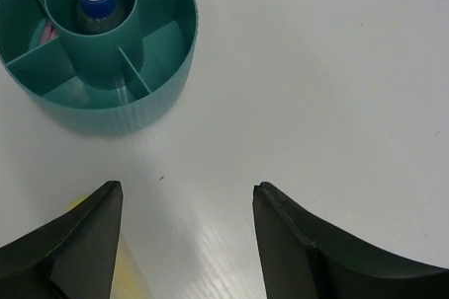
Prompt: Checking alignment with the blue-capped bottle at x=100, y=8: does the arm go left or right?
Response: left

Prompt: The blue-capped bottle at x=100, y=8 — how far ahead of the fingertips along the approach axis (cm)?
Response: 14.1

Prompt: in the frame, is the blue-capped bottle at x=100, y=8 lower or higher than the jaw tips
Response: higher

